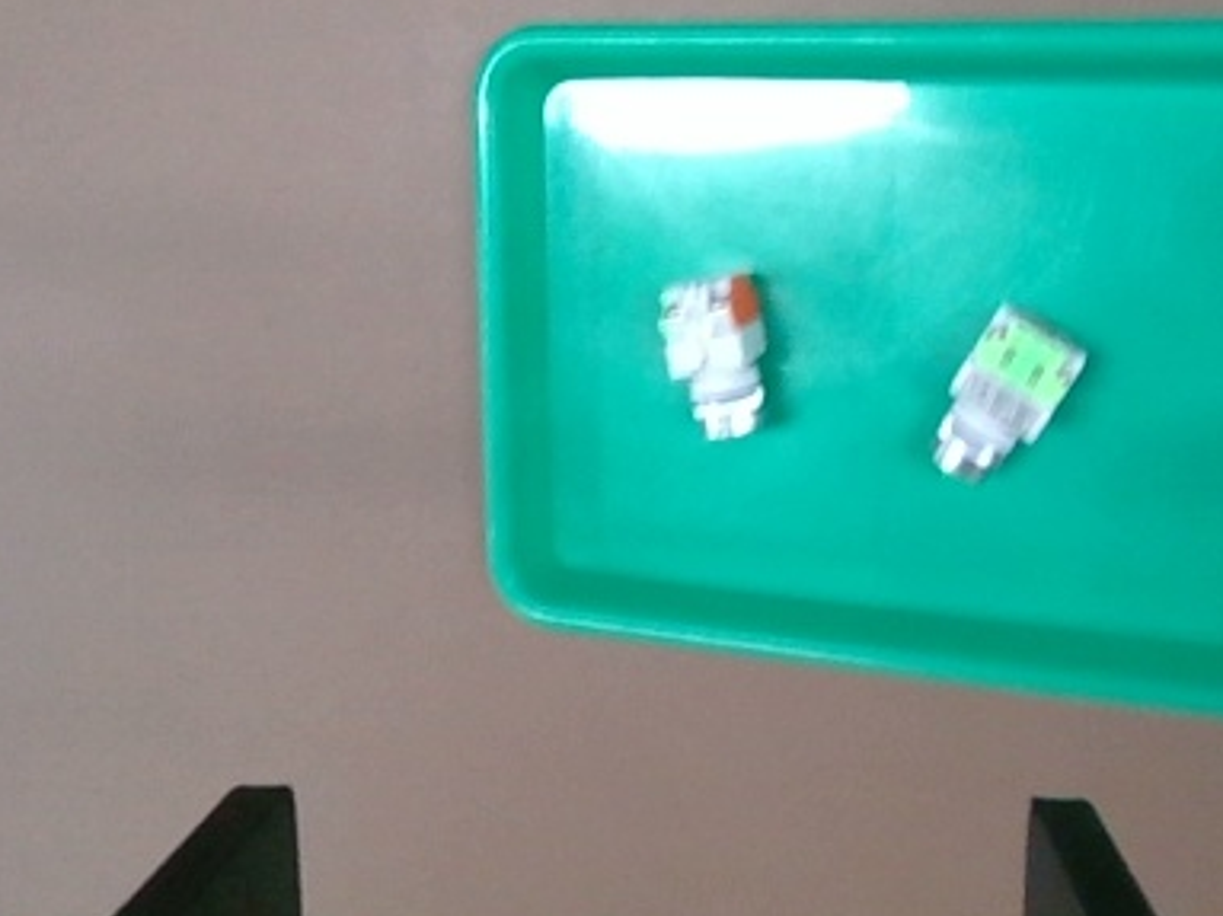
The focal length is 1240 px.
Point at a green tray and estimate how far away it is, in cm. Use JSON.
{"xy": [1154, 183], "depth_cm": 45.7}
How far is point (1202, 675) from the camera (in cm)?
47.3
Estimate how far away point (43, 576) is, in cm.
64.4
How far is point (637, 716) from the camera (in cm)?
56.6
